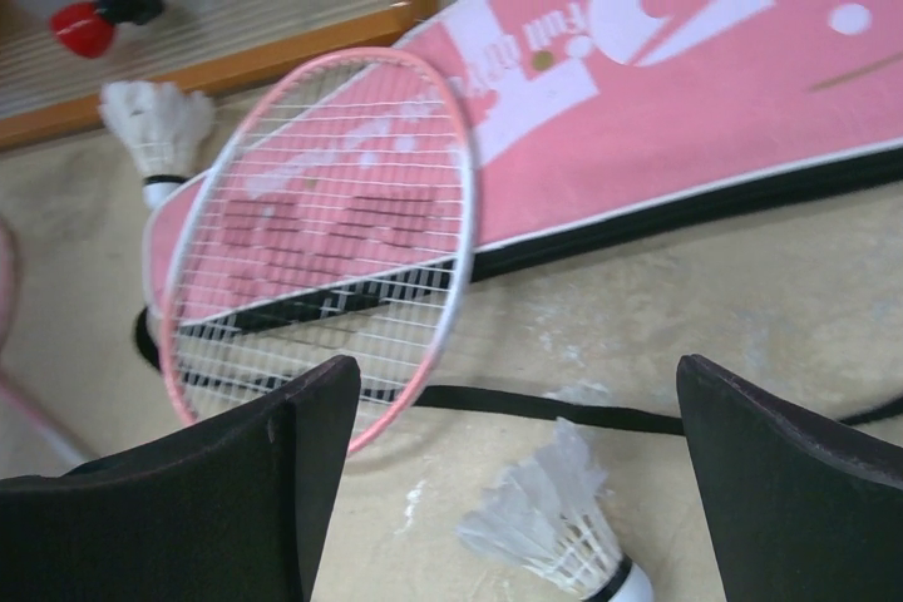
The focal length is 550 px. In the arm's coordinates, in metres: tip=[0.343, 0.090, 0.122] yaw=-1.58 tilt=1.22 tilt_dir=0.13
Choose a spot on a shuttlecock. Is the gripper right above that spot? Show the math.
Shuttlecock: pixel (558, 521)
Spot straight below the gripper: (602, 408)
Gap right in the picture ≈ -0.011 m
Gap up in the picture ≈ -0.046 m
Picture right, in the arm's axes = (cos(yaw), sin(yaw)) = (cos(-1.58), sin(-1.58)) = (-0.009, -1.000)
Picture up, in the arm's axes = (-sin(yaw), cos(yaw)) = (1.000, -0.009)
Move = gap right * picture right + gap up * picture up = -0.011 * (-0.009, -1.000) + (-0.046) * (1.000, -0.009) = (-0.046, 0.011) m
New position = tip + move = (0.343, 0.090) + (-0.046, 0.011) = (0.297, 0.101) m
Length of the move = sqrt((-0.046)^2 + 0.011^2) = 0.047 m
Lined up (within 0.02 m)? 0.047 >= 0.02, so no
